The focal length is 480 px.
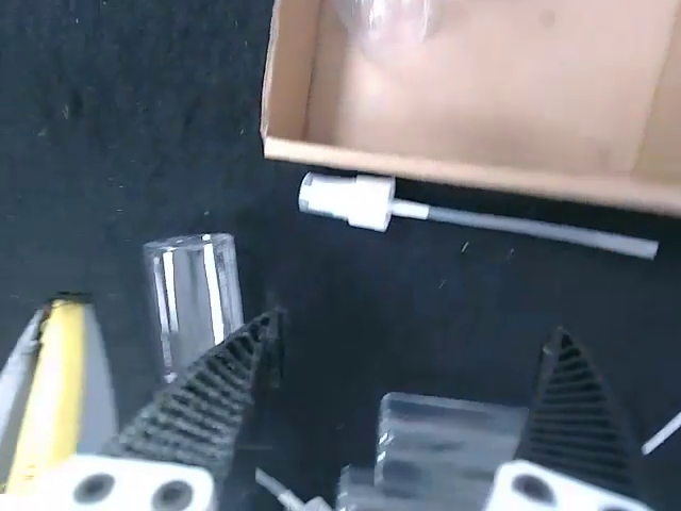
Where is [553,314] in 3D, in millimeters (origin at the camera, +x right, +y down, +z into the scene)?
(103, 30, 227)

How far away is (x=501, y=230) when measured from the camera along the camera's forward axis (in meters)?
0.226

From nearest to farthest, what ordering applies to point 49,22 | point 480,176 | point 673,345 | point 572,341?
1. point 572,341
2. point 480,176
3. point 673,345
4. point 49,22

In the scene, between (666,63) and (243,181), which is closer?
(666,63)

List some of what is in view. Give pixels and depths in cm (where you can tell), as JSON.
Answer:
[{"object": "capless clear bottle", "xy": [447, 442]}, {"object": "table", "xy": [108, 105], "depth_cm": 26.4}]

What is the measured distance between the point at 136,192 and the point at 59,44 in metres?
0.091

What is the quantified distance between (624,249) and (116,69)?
26.7cm

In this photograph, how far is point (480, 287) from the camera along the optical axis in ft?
0.761

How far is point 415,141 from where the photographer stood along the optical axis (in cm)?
22.5

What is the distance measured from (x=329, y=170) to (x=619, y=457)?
18.1cm

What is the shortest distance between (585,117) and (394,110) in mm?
82

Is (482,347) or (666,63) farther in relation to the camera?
(482,347)

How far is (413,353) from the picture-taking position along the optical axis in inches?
9.66

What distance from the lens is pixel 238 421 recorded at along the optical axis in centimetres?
9.0

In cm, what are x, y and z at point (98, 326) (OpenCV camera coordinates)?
(-14.1, 4.5, 29.0)

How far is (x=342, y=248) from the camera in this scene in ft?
0.798

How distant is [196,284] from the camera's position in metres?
0.228

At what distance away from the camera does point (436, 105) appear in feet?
0.725
